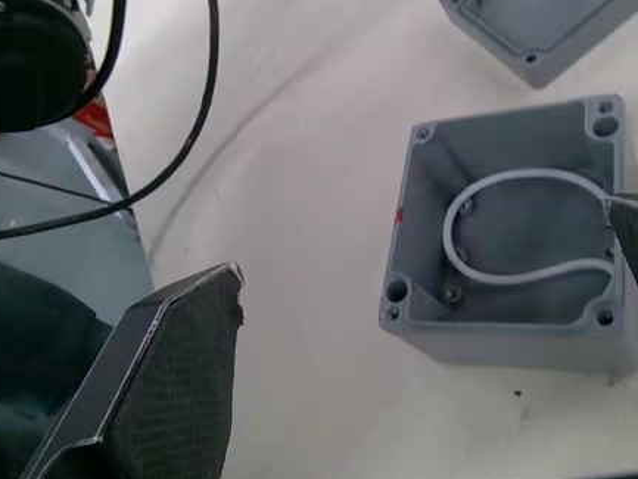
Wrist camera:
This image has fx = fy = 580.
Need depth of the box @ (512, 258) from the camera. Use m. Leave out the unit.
0.203
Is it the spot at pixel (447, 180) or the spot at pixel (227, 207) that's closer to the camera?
spot at pixel (447, 180)
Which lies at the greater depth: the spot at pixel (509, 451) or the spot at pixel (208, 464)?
spot at pixel (509, 451)
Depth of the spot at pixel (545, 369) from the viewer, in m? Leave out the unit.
0.183
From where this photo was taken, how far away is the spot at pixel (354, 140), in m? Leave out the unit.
0.276
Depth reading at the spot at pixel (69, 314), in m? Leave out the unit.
0.789
